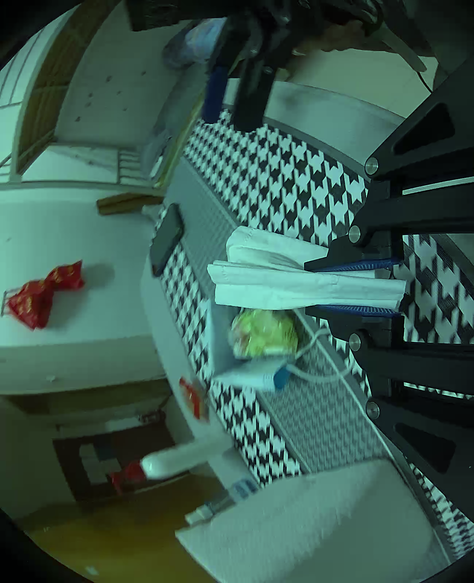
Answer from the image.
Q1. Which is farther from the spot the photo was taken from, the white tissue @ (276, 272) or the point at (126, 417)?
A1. The point at (126, 417).

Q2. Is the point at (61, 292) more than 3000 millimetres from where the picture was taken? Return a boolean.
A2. False

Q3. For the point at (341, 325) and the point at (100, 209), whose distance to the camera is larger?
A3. The point at (100, 209).

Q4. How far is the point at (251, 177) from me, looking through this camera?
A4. 238 millimetres.

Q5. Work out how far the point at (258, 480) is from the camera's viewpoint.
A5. 253 millimetres.

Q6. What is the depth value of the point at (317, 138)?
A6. 170 millimetres.

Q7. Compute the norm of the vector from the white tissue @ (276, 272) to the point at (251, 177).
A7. 166 millimetres.

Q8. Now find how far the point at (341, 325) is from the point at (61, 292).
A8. 1621 millimetres.

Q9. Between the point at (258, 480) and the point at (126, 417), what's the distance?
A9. 3506 millimetres.

